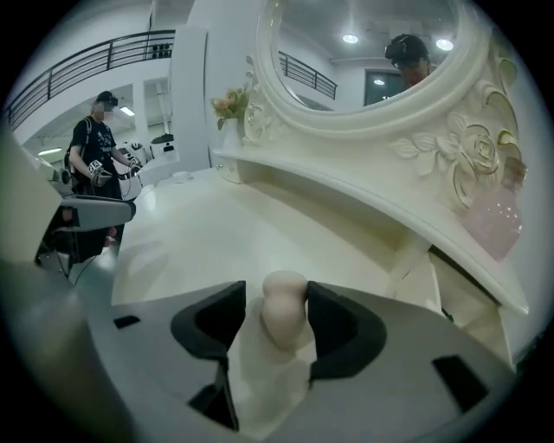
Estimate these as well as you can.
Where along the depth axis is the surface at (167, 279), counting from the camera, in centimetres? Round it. 12 centimetres.
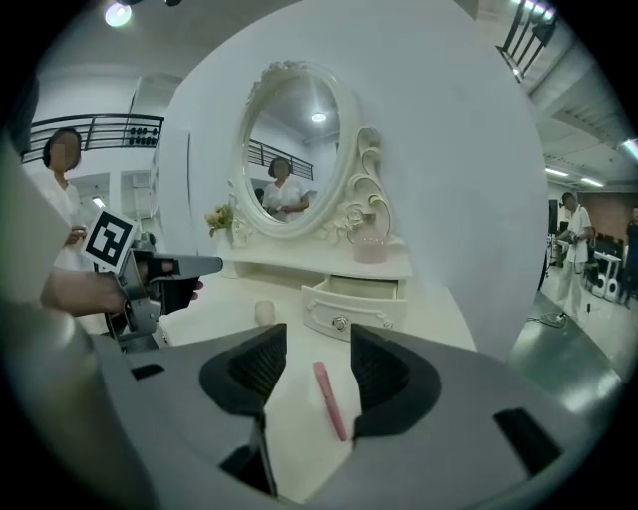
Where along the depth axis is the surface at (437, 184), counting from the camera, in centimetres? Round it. 29 centimetres.
